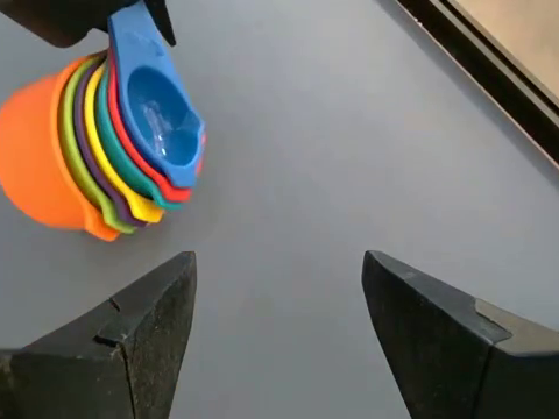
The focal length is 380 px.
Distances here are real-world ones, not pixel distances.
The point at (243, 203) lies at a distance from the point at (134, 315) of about 16 centimetres.
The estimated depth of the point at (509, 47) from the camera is 28 centimetres.
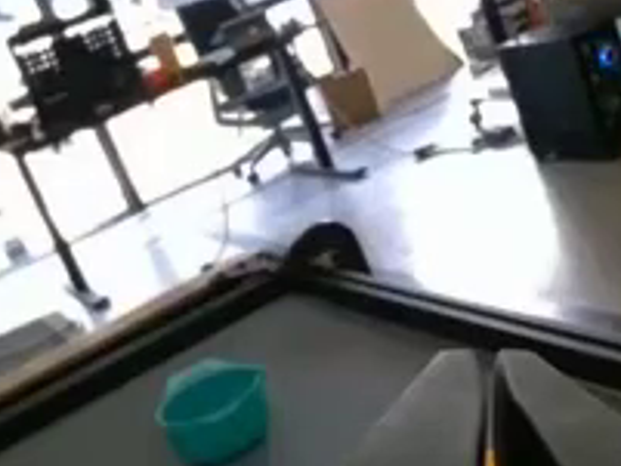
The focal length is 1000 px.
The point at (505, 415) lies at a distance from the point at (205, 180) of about 448 centimetres.
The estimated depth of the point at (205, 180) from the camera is 454 centimetres.
